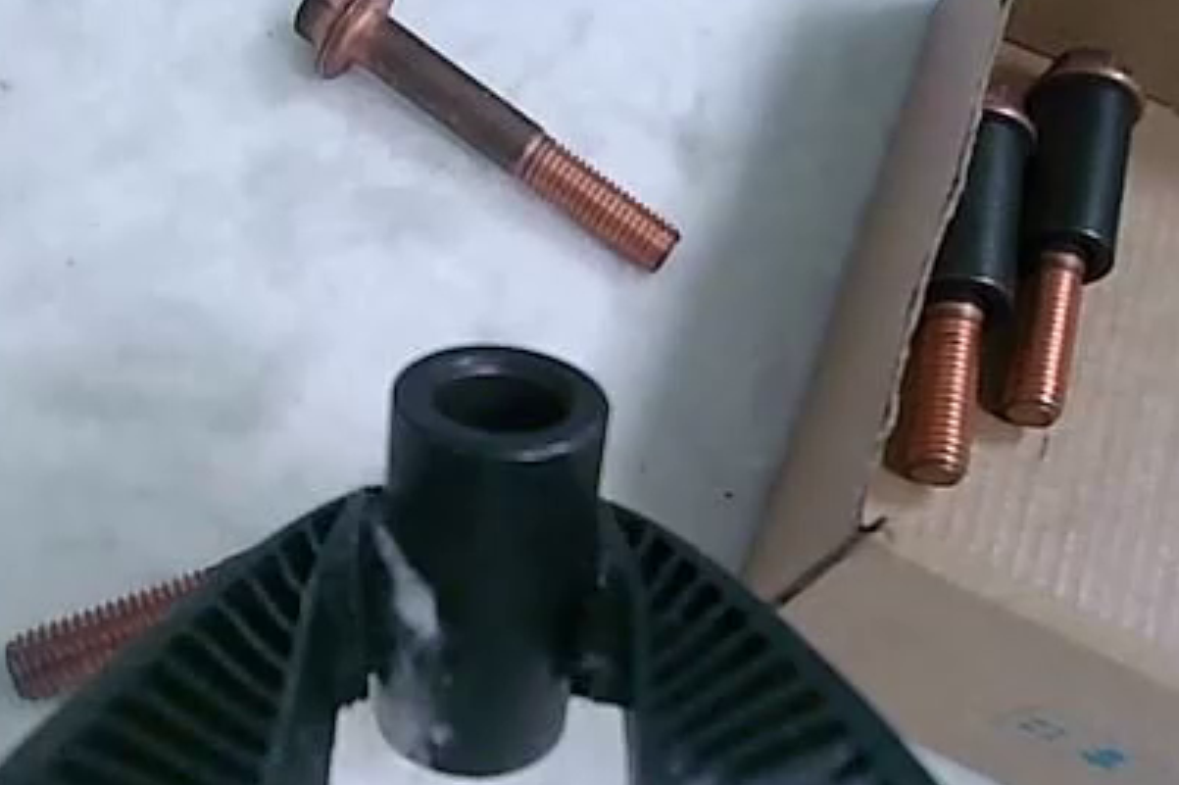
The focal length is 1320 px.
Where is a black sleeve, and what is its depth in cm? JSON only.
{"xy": [498, 554], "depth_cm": 11.9}
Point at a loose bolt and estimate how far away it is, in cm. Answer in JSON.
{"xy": [457, 95], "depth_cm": 22.5}
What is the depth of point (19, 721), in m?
0.175
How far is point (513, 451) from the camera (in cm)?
11.5
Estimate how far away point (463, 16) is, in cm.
24.5
